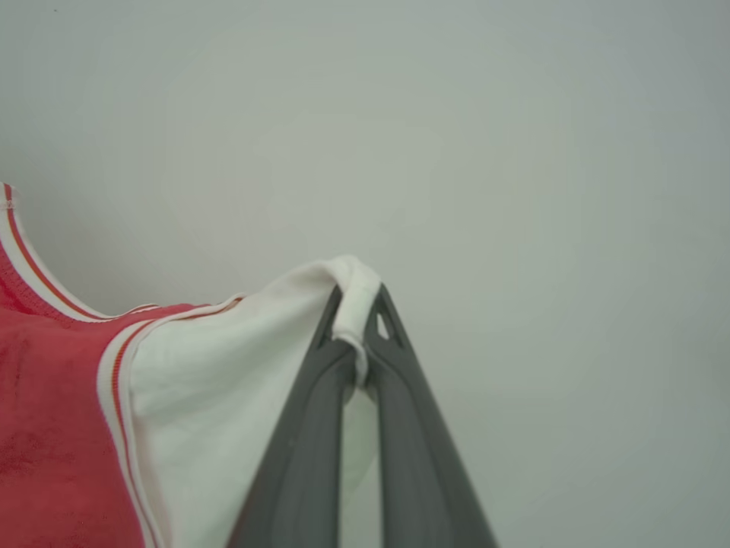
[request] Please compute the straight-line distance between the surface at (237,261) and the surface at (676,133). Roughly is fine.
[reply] 37cm.
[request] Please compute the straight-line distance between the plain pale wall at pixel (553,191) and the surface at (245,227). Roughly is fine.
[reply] 26cm.
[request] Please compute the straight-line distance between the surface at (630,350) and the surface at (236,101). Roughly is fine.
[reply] 40cm.
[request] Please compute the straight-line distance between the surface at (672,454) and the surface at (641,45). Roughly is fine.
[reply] 40cm.
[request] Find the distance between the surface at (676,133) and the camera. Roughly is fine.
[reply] 28cm.
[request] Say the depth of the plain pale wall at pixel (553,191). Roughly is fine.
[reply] 30cm.
